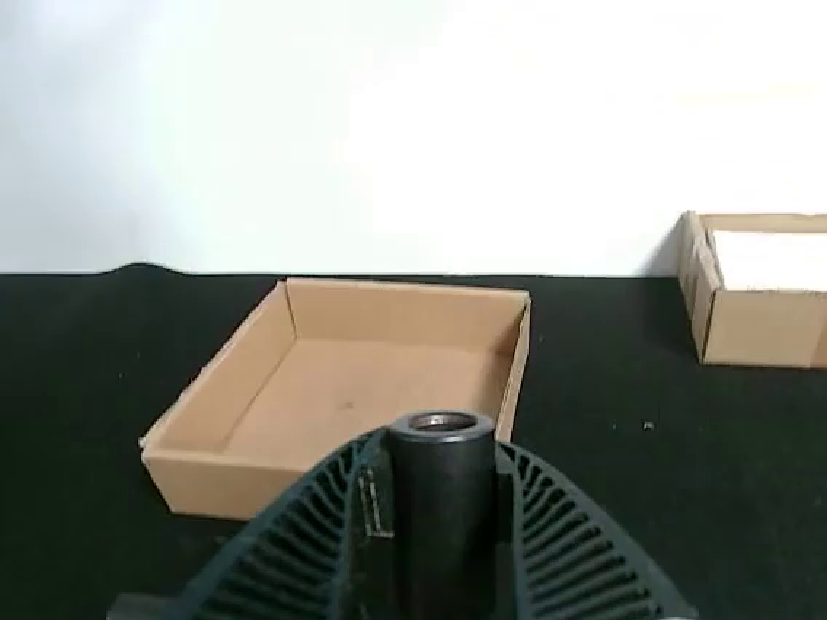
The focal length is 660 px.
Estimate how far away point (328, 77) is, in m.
0.41
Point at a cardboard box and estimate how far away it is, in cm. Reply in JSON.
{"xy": [331, 360], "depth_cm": 41.1}
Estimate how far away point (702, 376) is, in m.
0.39
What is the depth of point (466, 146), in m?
0.43
